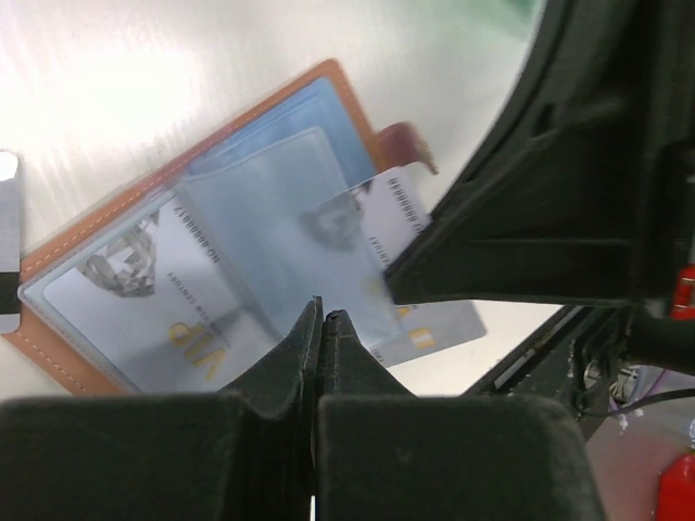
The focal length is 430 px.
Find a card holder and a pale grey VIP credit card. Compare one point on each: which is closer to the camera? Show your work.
Card holder: at (315, 109), depth ≈ 17.3 cm
Pale grey VIP credit card: at (8, 160), depth ≈ 12.3 cm
Comparison: 12.3 < 17.3
Closer: pale grey VIP credit card
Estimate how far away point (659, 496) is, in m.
0.59
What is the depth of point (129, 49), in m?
0.14
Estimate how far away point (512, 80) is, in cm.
26.5
